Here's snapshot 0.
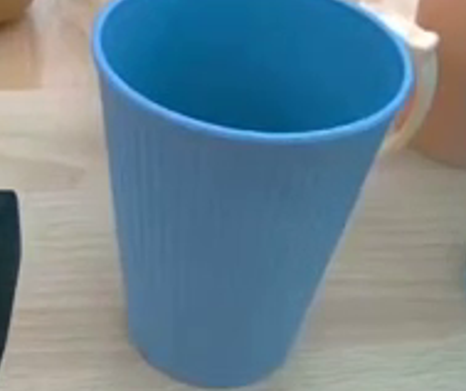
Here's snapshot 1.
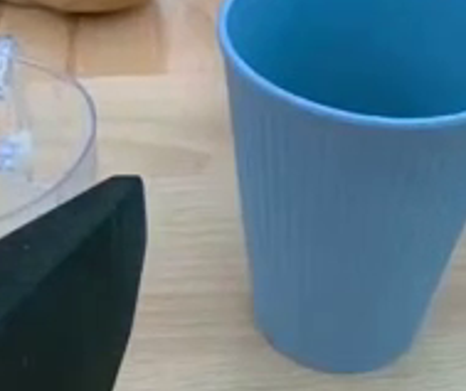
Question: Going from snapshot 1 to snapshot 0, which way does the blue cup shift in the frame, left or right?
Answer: left

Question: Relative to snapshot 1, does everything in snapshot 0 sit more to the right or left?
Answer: left

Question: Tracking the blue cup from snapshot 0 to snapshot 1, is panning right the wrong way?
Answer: no

